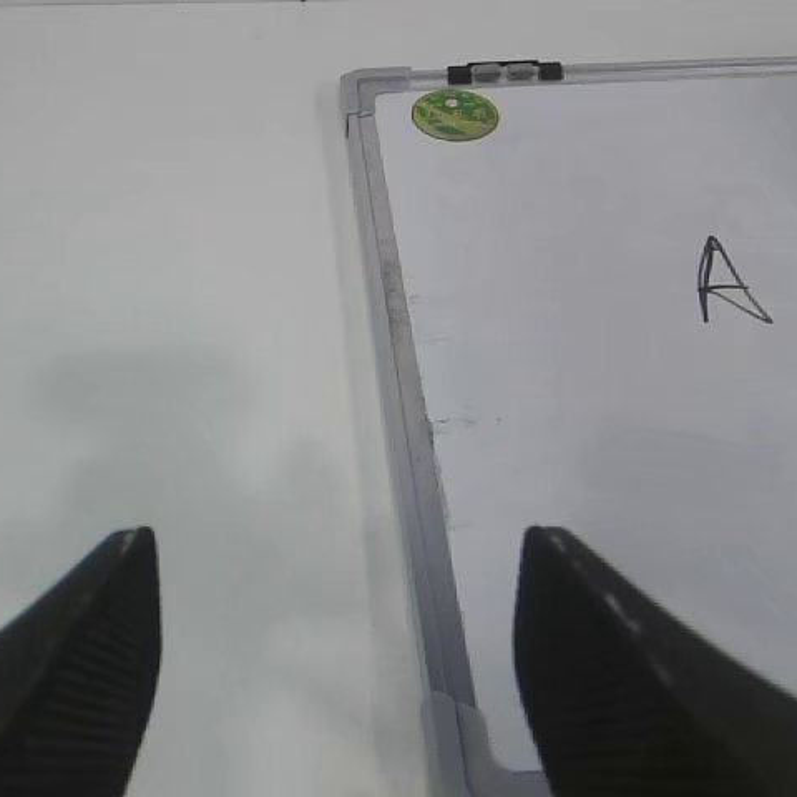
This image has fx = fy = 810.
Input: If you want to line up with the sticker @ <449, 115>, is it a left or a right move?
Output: right
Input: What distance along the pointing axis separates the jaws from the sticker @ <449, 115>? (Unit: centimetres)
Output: 42.6 centimetres
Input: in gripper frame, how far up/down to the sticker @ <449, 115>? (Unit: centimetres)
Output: 3.9 centimetres up
